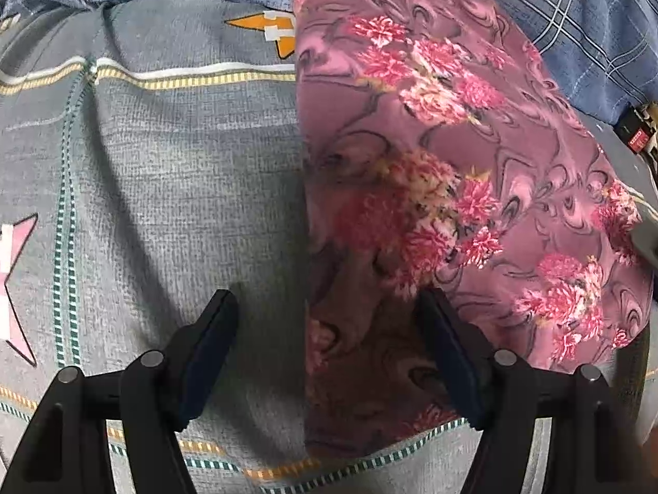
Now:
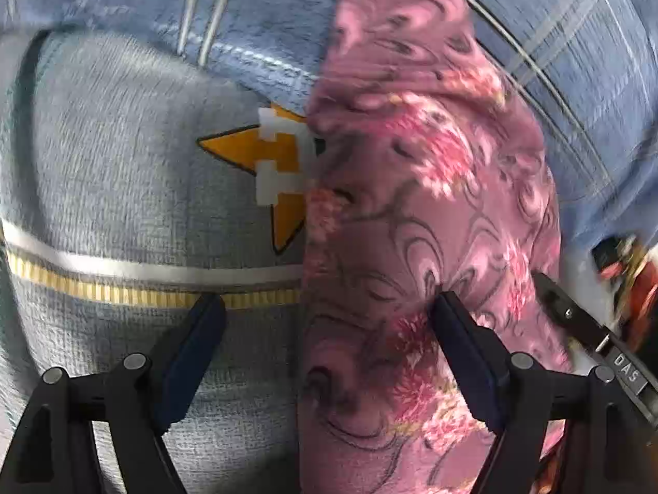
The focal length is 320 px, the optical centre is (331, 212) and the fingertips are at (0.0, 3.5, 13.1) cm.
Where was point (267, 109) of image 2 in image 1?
[269, 10]
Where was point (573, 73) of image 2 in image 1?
out of view
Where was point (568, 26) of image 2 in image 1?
out of view
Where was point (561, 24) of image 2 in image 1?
out of view
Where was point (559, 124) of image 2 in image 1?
out of view
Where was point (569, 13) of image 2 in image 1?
out of view
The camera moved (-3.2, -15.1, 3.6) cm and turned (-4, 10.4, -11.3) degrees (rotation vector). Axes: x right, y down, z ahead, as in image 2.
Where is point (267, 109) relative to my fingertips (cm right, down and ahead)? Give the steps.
Match in image 1: (269, 10)
Lens distortion: too large to triangulate
Depth: about 16.4 cm
Right of the camera: about -3.5 cm
Down from the camera: about -5.6 cm
From the fingertips = (right, down, depth) - fingertips = (-3.5, -5.6, 16.4) - (0.0, 3.5, 13.1) = (-3.5, -9.1, 3.3) cm
Between the fingers? no
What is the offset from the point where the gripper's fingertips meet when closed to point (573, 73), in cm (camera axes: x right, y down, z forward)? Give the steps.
Match in image 1: out of view, so can't triangulate
Depth: about 19.0 cm
Right of the camera: about 20.1 cm
Down from the camera: about -11.5 cm
From the fingertips = (right, down, depth) - fingertips = (20.1, -11.5, 19.0) - (0.0, 3.5, 13.1) = (20.1, -15.0, 5.9) cm
Between the fingers? no
